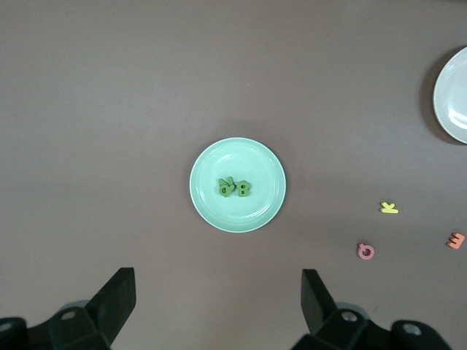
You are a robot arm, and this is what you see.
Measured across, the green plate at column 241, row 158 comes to 19.9 centimeters.
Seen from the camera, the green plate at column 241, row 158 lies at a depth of 60.1 centimeters.
